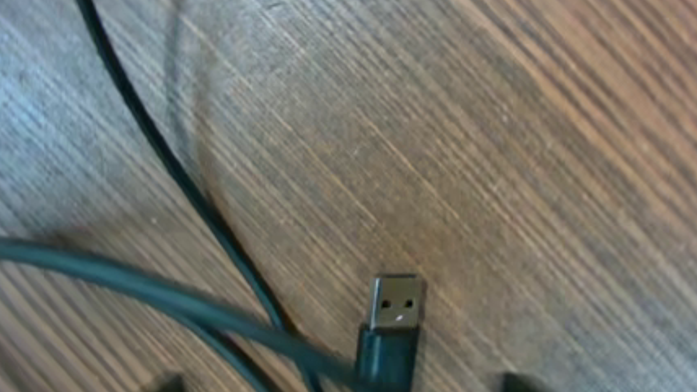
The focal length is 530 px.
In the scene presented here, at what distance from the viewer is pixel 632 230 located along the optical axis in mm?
115

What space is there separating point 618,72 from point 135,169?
116mm

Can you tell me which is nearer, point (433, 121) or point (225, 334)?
point (433, 121)

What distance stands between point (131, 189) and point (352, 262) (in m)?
0.061

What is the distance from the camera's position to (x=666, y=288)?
0.116 metres

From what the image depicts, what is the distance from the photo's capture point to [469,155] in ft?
0.391

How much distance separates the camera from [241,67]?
0.414 ft

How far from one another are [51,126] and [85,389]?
0.076m

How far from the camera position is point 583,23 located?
11.0 centimetres

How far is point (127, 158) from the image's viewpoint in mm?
136

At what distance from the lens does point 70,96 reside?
13.7 cm

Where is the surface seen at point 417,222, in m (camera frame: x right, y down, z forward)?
(0.016, 0.006, 0.124)

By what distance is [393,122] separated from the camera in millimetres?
121

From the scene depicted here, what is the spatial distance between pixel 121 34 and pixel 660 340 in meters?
0.147

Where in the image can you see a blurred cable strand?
(82, 275)

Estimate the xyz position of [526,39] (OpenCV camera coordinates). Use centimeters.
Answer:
(3.8, -3.3, 11.3)

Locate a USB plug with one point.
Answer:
(393,327)
